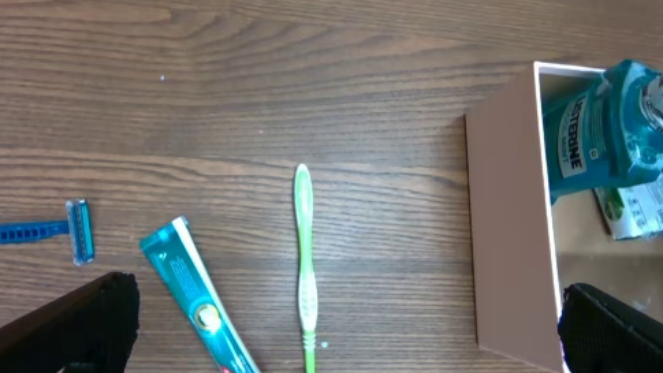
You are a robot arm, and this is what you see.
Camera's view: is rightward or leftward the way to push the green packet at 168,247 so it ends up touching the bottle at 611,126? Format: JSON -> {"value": "rightward"}
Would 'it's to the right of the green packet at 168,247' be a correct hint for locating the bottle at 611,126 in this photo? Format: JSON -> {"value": "yes"}
